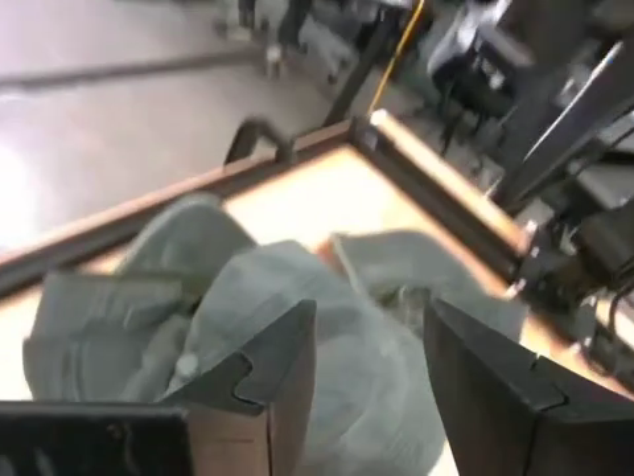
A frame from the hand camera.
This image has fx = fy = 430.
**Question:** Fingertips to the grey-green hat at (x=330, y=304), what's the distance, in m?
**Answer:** 0.182

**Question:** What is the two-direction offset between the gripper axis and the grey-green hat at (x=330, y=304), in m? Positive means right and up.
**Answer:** [-0.004, -0.083]

